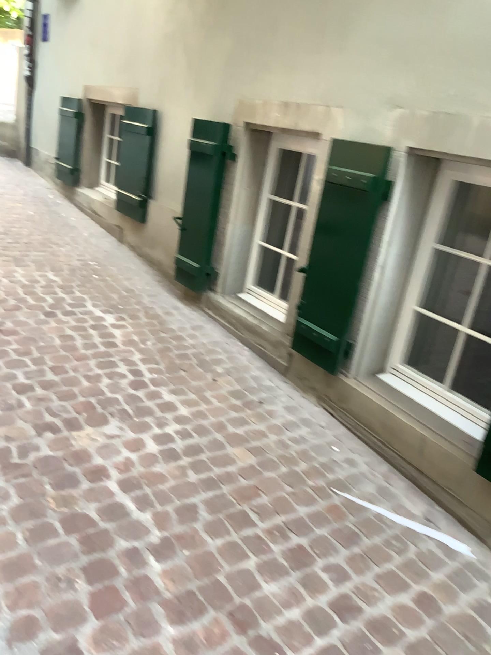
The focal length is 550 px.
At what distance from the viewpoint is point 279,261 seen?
3467mm

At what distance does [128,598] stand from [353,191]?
1.79 metres

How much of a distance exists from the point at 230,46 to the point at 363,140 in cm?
126

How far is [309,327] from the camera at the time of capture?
2.72 meters

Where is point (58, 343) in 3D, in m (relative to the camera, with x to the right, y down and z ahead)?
(-0.94, 0.11, 2.76)

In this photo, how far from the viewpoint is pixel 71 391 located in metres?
2.37

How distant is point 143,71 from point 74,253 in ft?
5.07

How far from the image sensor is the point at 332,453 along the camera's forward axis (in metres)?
2.33

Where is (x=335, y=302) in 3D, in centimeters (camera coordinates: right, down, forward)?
(42, -8, 252)

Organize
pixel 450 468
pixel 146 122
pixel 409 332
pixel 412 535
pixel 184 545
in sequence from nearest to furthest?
pixel 184 545 < pixel 412 535 < pixel 450 468 < pixel 409 332 < pixel 146 122

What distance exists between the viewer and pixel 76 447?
6.61ft

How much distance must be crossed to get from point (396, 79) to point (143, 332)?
5.93 feet

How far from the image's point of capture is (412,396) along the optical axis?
94.5 inches

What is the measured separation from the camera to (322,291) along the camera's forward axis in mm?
2545

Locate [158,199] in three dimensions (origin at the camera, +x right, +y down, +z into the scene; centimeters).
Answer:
(-66, -93, 421)

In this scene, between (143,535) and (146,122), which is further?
(146,122)

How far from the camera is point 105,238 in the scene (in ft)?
15.2

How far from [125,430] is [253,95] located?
80.6 inches

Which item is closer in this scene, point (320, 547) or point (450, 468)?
point (320, 547)

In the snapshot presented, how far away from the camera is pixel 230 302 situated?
11.4 feet

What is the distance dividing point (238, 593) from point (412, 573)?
592 millimetres

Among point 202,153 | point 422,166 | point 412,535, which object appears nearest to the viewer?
point 412,535

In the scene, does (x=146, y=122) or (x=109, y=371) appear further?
(x=146, y=122)
